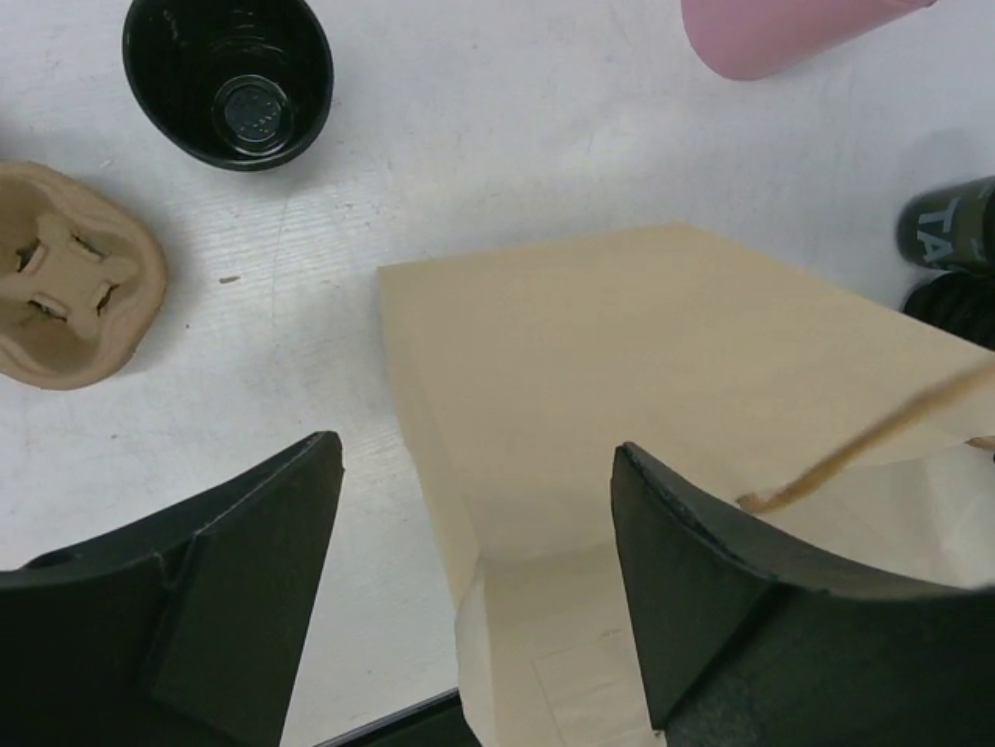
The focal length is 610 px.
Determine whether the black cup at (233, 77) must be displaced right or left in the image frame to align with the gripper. right
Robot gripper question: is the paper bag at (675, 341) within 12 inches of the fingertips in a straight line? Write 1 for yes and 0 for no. 1
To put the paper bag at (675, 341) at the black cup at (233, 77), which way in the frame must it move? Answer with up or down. up
